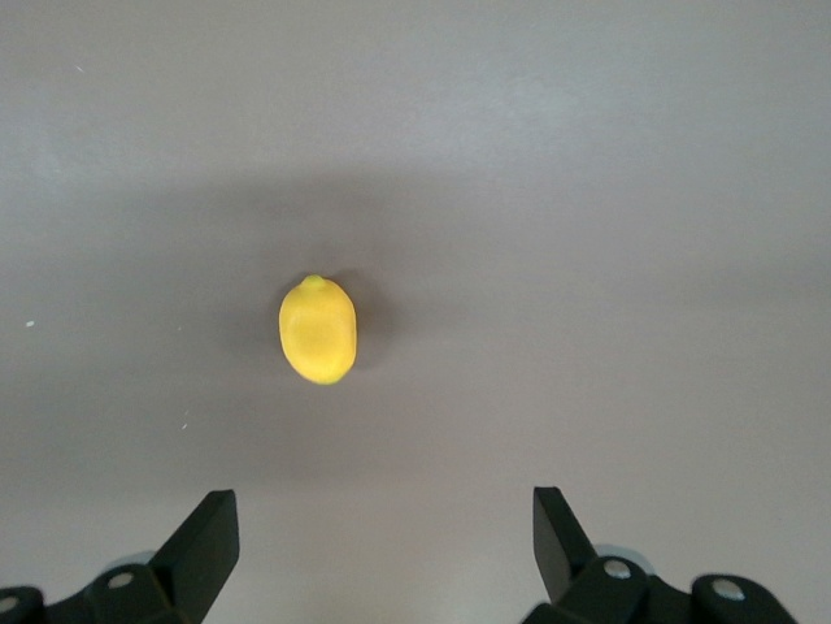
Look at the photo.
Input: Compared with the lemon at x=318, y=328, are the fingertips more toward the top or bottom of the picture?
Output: The fingertips are nearer the bottom of the picture than the lemon at x=318, y=328.
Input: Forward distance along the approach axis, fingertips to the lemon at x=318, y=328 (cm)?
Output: Something like 23.5 cm.
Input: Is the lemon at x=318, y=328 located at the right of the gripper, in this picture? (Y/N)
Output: N.
